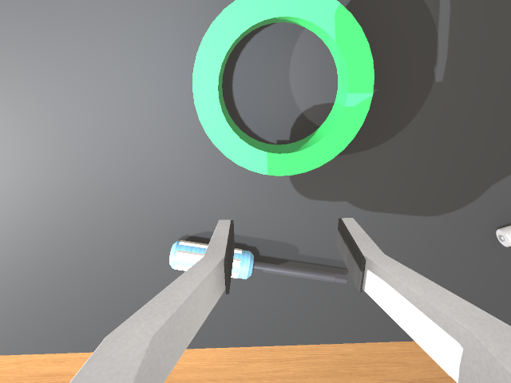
left or right from the gripper to the screwdriver	Left.
the roll of tape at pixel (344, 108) side-to-side offset relative to the gripper	0.042 m to the right.
left or right from the gripper to the spot at pixel (310, 202)	Right.
the spot at pixel (33, 258) lateral position vs fingertips	0.193 m to the left.
gripper tip distance to the spot at pixel (496, 152)	0.198 m.
the screwdriver height off gripper centerline, wrist view	0.079 m down.
